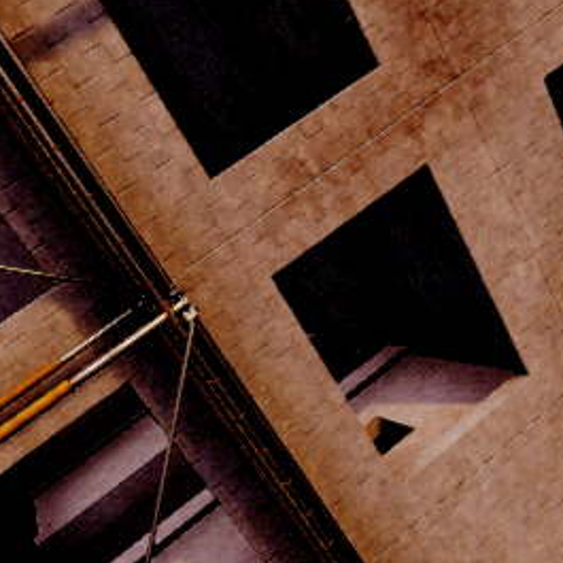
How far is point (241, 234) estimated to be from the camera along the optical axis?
708 centimetres

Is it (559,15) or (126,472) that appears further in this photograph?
(126,472)

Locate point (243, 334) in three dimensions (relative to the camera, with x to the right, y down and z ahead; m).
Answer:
(-0.39, 0.59, 7.06)

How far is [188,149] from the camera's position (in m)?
6.91

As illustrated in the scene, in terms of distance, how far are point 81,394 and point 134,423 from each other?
40.5 feet

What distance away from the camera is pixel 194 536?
10.3 m

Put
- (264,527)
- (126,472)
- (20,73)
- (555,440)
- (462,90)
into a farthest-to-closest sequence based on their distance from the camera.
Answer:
1. (126,472)
2. (555,440)
3. (462,90)
4. (264,527)
5. (20,73)

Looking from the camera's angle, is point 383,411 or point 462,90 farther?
point 383,411

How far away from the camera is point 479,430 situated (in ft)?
26.6

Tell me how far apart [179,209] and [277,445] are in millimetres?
2662

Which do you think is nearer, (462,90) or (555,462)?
(462,90)

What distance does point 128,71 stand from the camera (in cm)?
673

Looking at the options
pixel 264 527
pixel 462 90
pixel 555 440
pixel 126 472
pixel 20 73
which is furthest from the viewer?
pixel 126 472

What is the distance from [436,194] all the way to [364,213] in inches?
108

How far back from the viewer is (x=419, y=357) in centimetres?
1180

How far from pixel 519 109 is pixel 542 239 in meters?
1.48

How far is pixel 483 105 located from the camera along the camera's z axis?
813 cm

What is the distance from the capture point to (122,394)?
1834 cm

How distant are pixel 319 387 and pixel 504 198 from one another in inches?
123

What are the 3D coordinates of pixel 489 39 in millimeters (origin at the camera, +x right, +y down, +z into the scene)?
(2280, -2516, 8160)

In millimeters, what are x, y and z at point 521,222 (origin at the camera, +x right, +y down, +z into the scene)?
(2837, -619, 8332)

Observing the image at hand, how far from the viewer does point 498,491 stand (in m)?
8.23

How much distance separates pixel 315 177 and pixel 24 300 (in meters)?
8.57
